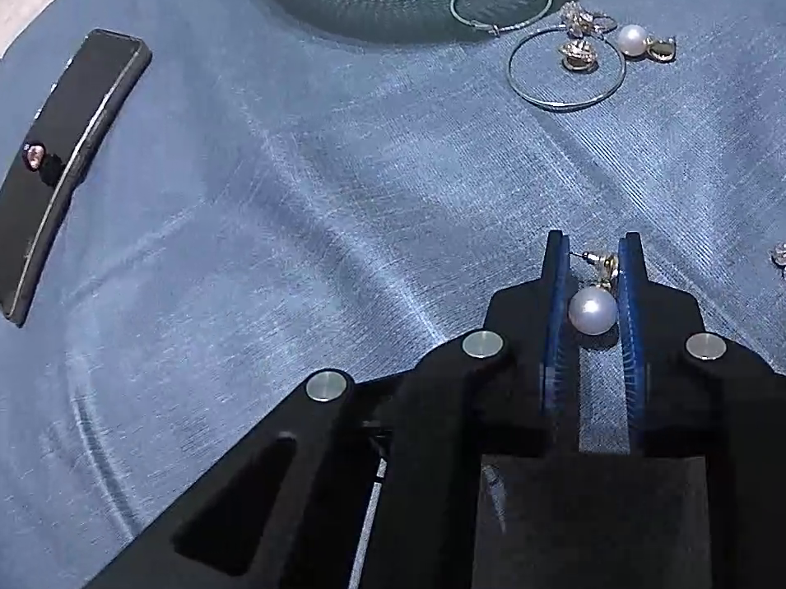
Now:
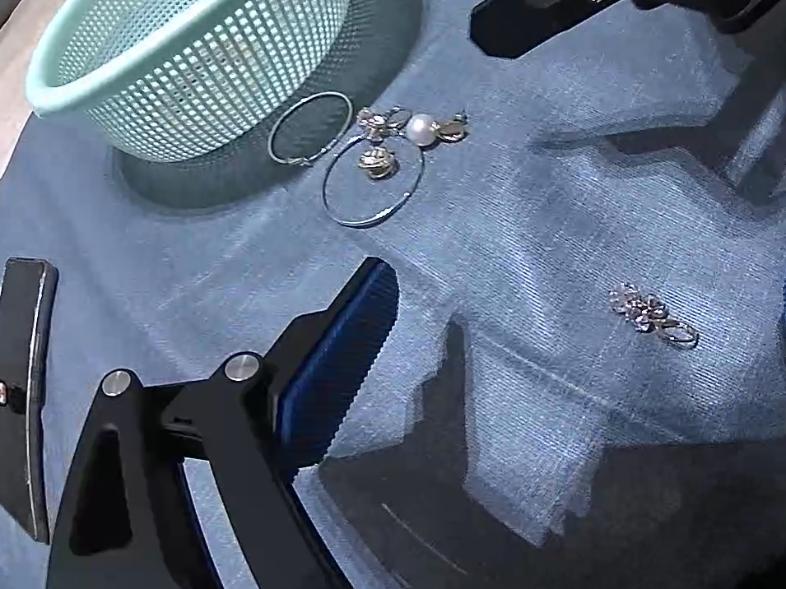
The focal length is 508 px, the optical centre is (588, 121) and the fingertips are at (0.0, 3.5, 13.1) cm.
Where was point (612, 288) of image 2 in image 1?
[779, 241]
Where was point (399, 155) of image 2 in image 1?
[599, 57]
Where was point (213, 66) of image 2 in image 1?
out of view
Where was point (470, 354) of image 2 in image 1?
[638, 260]
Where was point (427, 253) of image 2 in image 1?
[613, 156]
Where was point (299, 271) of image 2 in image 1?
[468, 130]
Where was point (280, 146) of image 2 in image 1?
[463, 8]
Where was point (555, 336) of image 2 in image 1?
[721, 268]
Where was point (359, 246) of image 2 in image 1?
[541, 126]
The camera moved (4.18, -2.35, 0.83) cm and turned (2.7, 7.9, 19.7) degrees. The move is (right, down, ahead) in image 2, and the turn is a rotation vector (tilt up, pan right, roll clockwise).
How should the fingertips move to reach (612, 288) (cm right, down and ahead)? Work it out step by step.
Match in image 1: (779, 241)
Lens distortion: too large to triangulate
Estimated depth ≈ 14.2 cm
Right of the camera ≈ 0.7 cm
Down from the camera ≈ 4.9 cm
From the fingertips = (right, down, depth) - fingertips = (0.7, 4.9, 14.2) - (0.0, 3.5, 13.1) = (0.7, 1.4, 1.1) cm
Between the fingers? maybe
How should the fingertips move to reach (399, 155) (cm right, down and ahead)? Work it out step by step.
Match in image 1: (599, 57)
Lens distortion: too large to triangulate
Estimated depth ≈ 17.9 cm
Right of the camera ≈ -7.0 cm
Down from the camera ≈ 1.3 cm
From the fingertips = (right, down, depth) - fingertips = (-7.0, 1.3, 17.9) - (0.0, 3.5, 13.1) = (-7.0, -2.2, 4.8) cm
Between the fingers? no
